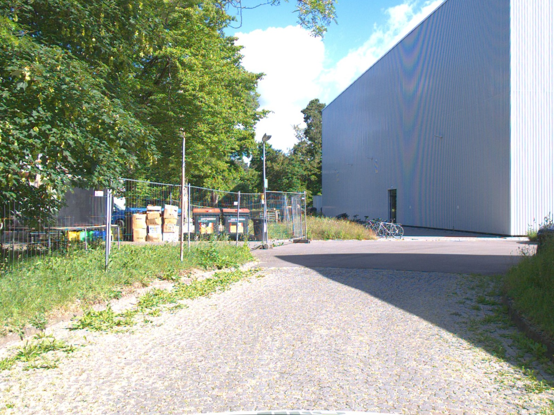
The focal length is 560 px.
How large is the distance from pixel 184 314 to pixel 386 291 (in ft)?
13.0

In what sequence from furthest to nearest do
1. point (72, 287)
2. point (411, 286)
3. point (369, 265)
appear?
point (369, 265) > point (411, 286) > point (72, 287)

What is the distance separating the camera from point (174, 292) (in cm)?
1029

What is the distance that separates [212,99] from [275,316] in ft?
42.5

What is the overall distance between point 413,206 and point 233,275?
106ft

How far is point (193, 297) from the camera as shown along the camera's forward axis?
9.51m

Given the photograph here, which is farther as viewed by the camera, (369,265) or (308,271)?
(369,265)

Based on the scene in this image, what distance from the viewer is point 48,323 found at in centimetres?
704

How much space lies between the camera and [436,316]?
311 inches

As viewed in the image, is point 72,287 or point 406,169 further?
point 406,169

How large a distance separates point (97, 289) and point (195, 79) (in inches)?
542

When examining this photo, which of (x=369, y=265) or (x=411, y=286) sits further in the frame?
(x=369, y=265)

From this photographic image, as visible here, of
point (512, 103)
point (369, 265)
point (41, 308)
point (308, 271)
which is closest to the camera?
point (41, 308)

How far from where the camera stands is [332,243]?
23487mm

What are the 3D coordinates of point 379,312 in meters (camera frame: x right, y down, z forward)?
(1.48, 1.45, 8.09)

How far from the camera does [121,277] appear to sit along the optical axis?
9.85m

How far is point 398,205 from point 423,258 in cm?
2999

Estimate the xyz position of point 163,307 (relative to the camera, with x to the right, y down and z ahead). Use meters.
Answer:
(-1.75, 1.48, 8.62)

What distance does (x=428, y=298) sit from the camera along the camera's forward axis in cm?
965

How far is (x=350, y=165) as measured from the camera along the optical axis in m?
61.2

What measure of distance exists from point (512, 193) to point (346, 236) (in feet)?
29.7

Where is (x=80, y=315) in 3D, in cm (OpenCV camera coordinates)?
(-280, 146, 793)

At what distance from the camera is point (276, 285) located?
1089 centimetres
